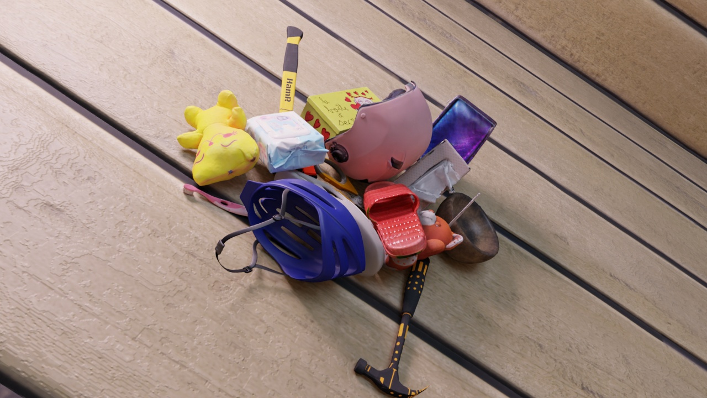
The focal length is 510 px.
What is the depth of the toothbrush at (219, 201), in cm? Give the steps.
Edge pixels: (183, 187), (247, 213)
True span across the line of sight ≈ 12.3 cm
Span in the image = √((247 - 183)² + (213 - 187)²) = 69 px
Depth = focal length × true span / span in the image = 510 × 12.3 / 69 = 90.9 cm
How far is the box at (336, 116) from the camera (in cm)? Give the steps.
Edge pixels: (318, 132), (368, 87)
True span across the line of sight ≈ 16.1 cm
Span in the image = √((368 - 318)² + (132 - 87)²) = 67 px
Depth = focal length × true span / span in the image = 510 × 16.1 / 67 = 122.6 cm
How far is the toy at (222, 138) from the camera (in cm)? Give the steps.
Edge pixels: (191, 105), (223, 181)
True span across the line of sight ≈ 15.5 cm
Span in the image = √((223 - 191)² + (181 - 105)²) = 82 px
Depth = focal length × true span / span in the image = 510 × 15.5 / 82 = 96.4 cm
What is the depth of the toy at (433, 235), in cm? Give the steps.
Edge pixels: (432, 210), (389, 266)
True span across the line of sight ≈ 13.9 cm
Span in the image = √((432 - 389)² + (266 - 210)²) = 71 px
Depth = focal length × true span / span in the image = 510 × 13.9 / 71 = 99.8 cm
